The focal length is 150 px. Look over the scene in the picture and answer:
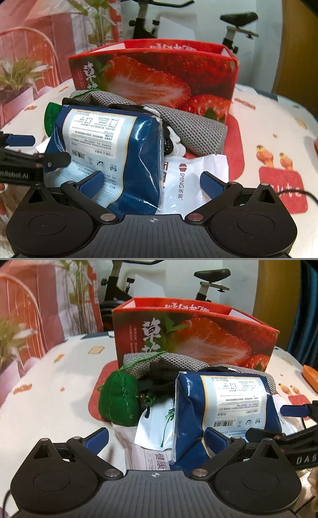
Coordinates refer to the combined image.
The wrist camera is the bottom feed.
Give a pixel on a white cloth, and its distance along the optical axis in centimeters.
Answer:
(60, 371), 29.8 centimeters

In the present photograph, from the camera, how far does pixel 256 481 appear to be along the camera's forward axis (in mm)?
45

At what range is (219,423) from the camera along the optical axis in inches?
5.77

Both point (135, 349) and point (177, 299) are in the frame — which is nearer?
point (135, 349)

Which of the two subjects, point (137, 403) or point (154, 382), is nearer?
point (137, 403)

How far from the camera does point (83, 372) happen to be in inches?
11.59

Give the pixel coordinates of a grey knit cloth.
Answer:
(169, 361)

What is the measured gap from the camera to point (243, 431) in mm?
151

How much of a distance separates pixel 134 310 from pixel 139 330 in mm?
33

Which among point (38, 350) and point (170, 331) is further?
point (38, 350)

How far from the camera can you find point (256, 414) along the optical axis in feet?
0.486

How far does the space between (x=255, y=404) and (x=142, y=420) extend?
138 millimetres

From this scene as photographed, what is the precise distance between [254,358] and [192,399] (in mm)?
199

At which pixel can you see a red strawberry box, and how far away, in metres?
(199,339), 0.221 metres

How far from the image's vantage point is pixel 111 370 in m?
0.300

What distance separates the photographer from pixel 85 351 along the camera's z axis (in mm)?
371

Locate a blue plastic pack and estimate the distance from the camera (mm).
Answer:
(225, 403), 142 mm

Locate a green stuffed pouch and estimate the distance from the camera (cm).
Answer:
(119, 401), 17.1 cm

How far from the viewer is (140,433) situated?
162mm

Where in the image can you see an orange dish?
[310,377]

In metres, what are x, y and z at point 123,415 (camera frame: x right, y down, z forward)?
(-0.039, 0.026, 0.174)

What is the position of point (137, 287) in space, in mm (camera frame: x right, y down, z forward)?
(-119, -683, 776)

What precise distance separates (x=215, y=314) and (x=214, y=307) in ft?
0.777
